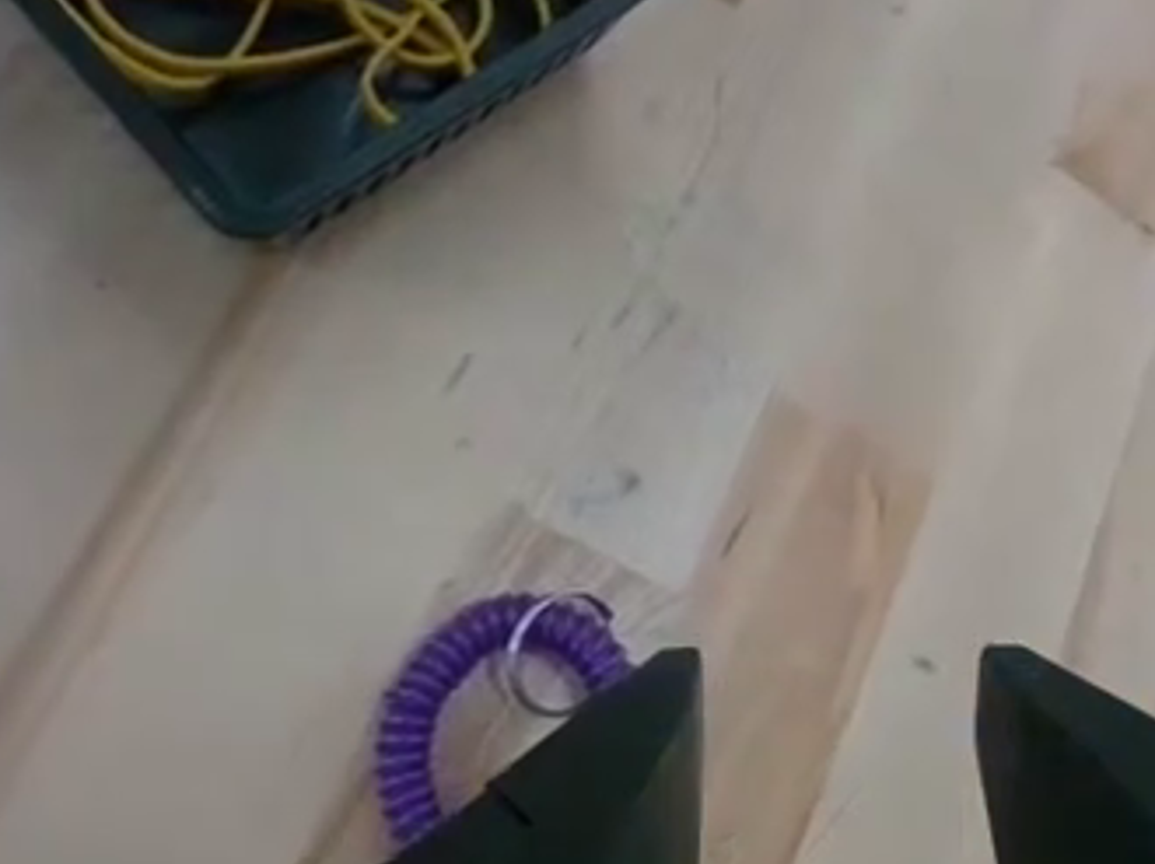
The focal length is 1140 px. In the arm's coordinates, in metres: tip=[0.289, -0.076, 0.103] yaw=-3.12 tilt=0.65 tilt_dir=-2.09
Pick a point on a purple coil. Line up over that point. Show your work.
Purple coil: at (467, 690)
Spot straight below the gripper: (575, 700)
Offset right in the picture: about -0.021 m
Offset up in the picture: about 0.002 m
Picture right, in the arm's axes = (cos(yaw), sin(yaw)) = (cos(-3.12), sin(-3.12)) = (-1.000, -0.022)
Picture up, in the arm's axes = (-sin(yaw), cos(yaw)) = (0.022, -1.000)
Move = offset right * picture right + offset up * picture up = -0.021 * (-1.000, -0.022) + 0.002 * (0.022, -1.000) = (0.021, -0.002) m
Target = tip + move = (0.289, -0.076) + (0.021, -0.002) = (0.310, -0.078) m
Distance to move = sqrt(0.021^2 + (-0.002)^2) = 0.021 m
Lined up before the move (within 0.02 m)? 0.021 >= 0.02, so no
